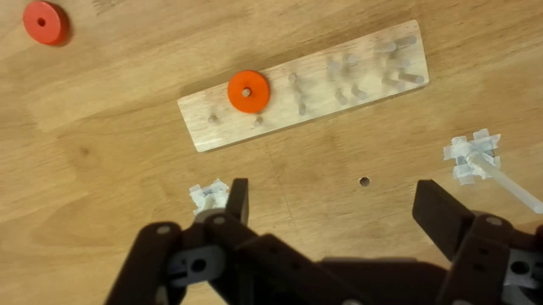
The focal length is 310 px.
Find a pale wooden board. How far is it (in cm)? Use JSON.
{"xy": [227, 134], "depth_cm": 28.3}
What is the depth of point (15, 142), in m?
0.32
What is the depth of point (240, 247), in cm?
9.4
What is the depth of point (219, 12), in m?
0.27
